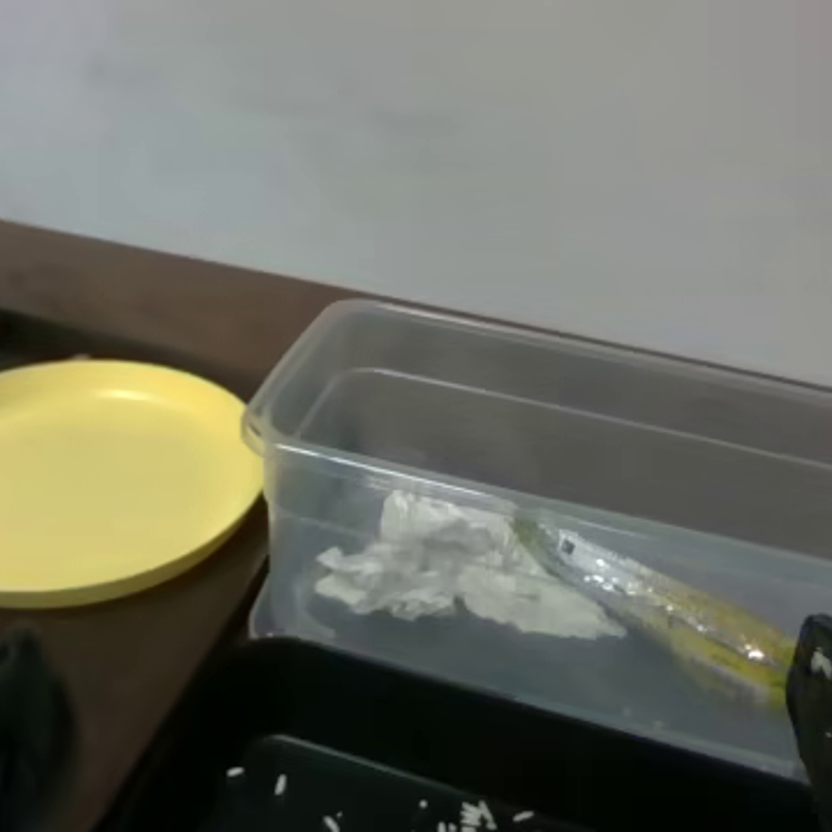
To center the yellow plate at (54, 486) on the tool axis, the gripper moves 6.8 inches to the left and 4.4 inches down.
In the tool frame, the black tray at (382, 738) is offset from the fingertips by 0.3 inches to the left, 5.4 inches down and 4.6 inches forward.
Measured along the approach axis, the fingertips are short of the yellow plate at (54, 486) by 9.5 inches.
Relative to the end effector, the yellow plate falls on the left.
